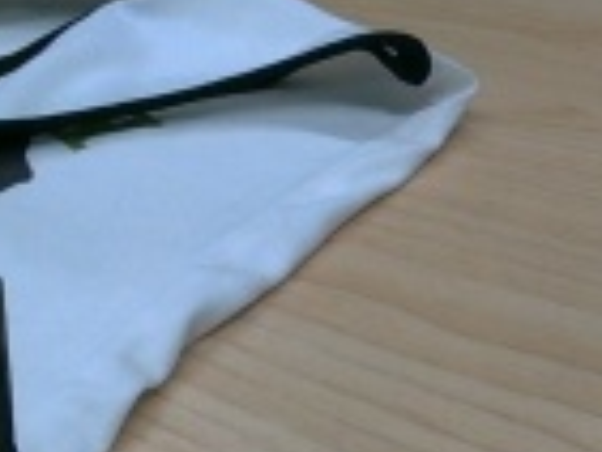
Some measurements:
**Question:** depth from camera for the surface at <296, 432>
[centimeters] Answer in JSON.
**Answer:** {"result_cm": 17.3}

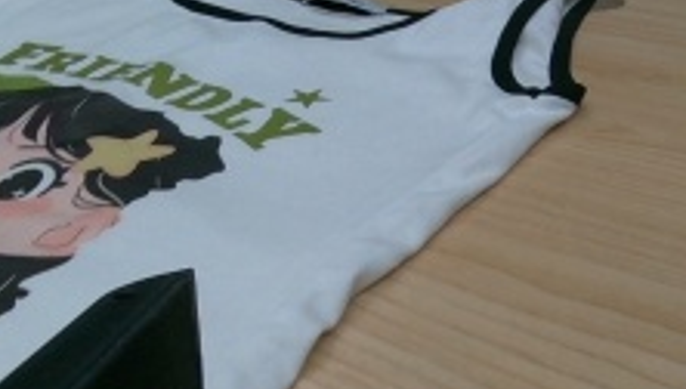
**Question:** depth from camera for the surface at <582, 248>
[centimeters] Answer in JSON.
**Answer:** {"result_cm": 20.3}

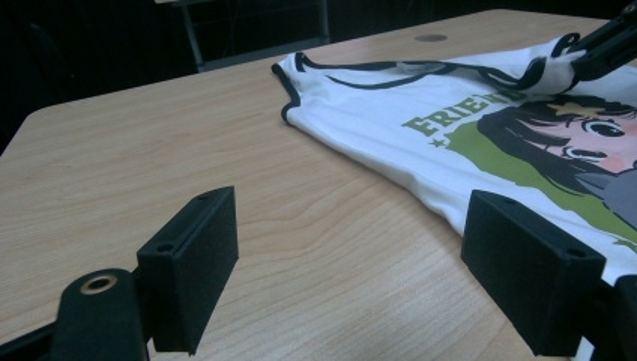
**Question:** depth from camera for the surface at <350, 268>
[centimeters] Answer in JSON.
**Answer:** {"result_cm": 16.0}

